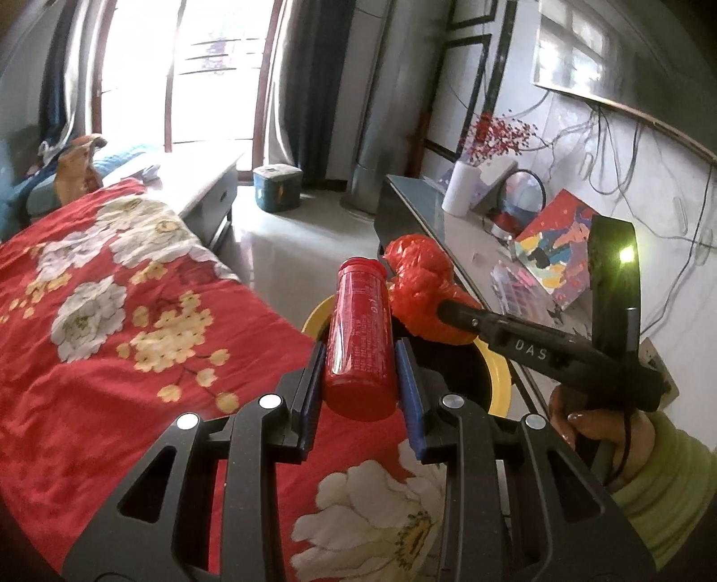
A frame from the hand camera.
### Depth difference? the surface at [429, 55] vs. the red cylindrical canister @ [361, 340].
Approximately 111.4 centimetres

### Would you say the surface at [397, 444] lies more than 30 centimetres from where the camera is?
No

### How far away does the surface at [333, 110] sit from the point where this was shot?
Approximately 160.1 centimetres

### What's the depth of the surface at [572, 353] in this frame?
Approximately 10.7 centimetres

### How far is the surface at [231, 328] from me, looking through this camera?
Approximately 21.9 centimetres

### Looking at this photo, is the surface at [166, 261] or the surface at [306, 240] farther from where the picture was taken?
The surface at [306, 240]

